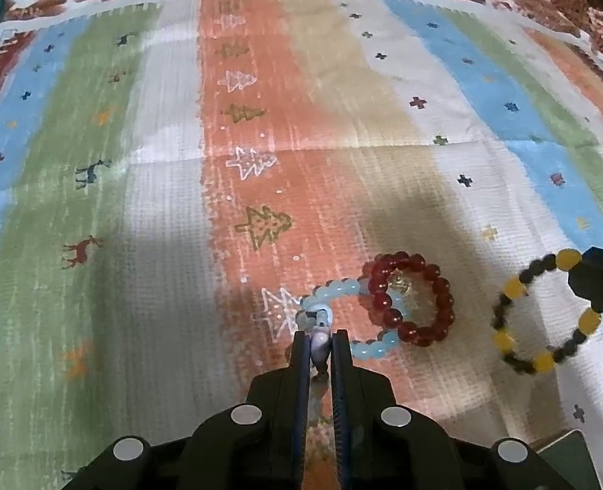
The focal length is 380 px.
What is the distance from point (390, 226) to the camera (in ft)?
0.963

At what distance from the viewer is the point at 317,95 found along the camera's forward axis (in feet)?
1.249

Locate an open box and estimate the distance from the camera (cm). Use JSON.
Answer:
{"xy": [568, 452], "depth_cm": 14.8}

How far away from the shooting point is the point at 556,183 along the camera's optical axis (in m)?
0.351

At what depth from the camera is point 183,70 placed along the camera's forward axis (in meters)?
0.386

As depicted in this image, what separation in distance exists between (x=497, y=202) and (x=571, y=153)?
19.7 cm

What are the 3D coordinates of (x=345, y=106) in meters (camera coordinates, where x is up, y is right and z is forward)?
(0.145, 0.045, 0.374)

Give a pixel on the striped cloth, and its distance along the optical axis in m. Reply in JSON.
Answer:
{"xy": [190, 191], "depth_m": 0.292}

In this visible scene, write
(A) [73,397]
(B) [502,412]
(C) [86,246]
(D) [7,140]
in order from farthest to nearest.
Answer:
(D) [7,140]
(C) [86,246]
(B) [502,412]
(A) [73,397]

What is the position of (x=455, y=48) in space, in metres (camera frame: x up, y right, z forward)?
(0.306, 0.235, 0.493)

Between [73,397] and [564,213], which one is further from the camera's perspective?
[564,213]

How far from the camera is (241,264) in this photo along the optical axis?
262 mm

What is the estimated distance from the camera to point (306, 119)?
1.164 feet

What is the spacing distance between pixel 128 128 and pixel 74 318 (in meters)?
0.193

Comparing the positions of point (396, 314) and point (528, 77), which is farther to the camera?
point (528, 77)

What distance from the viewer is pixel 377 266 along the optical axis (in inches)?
10.69

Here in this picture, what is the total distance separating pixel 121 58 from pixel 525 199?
49.5 cm

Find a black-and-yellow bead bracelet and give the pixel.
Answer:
[546, 314]

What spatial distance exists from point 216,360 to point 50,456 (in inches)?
5.18

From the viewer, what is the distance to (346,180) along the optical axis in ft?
1.033
